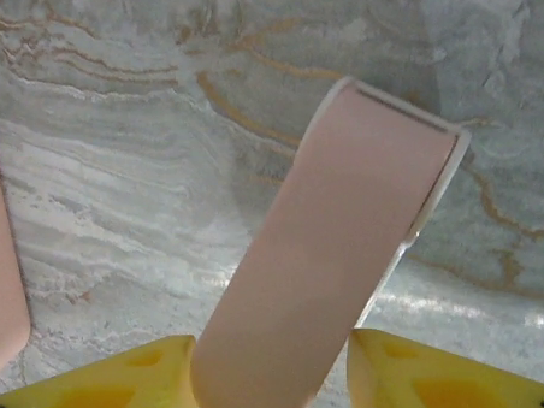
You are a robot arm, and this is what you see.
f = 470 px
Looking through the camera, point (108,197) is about 143 mm away.
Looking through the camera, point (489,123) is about 98 mm away.
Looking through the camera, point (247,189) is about 125 mm away.
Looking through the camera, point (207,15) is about 114 mm away.
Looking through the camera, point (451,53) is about 97 mm away.
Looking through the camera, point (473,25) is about 94 mm away.
